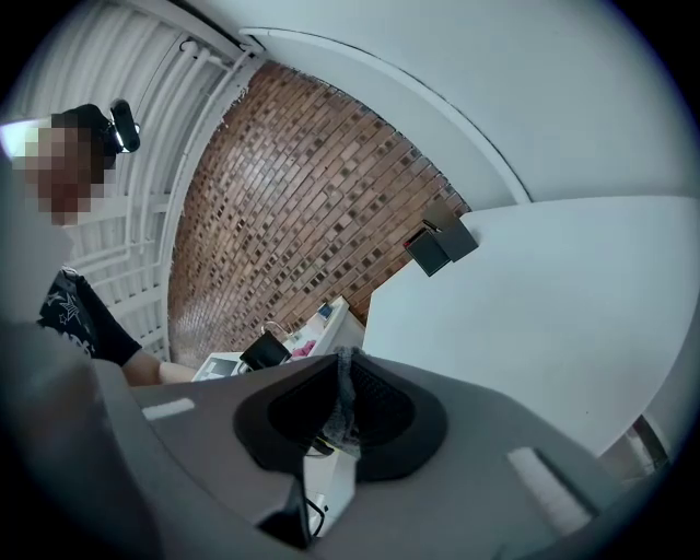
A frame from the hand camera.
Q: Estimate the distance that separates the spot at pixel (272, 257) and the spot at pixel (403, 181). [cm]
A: ~87.4 cm.
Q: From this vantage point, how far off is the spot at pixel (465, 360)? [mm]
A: ~182 mm.
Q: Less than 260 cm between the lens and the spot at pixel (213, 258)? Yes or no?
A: Yes.
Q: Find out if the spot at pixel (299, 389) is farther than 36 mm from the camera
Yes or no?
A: Yes.
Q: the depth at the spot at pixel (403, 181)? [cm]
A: ~70.9 cm.
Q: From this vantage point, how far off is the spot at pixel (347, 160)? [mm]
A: ~737 mm.
